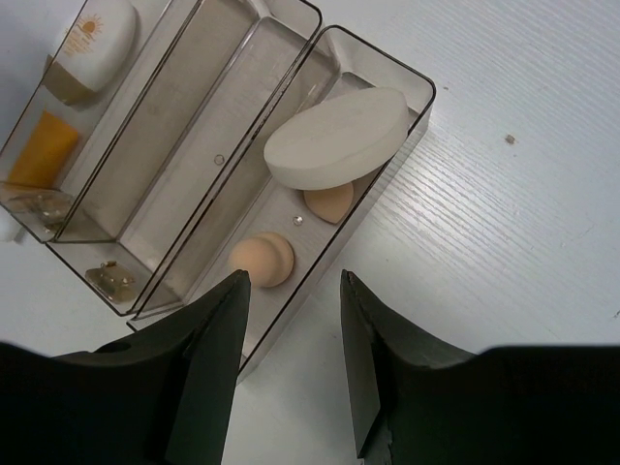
what is distance of the point at 441,295 to the camera
around 260 mm
Judging by depth only, is the point at 447,336 nearer to the viewer than the point at 398,117? True or false?
false
Which is farther out, the point at 358,283 or the point at 432,128?
the point at 432,128
Compute the depth of the point at 541,188 in camera coordinates.
around 246 mm
Quick one: depth of the point at 539,164?
around 246 mm
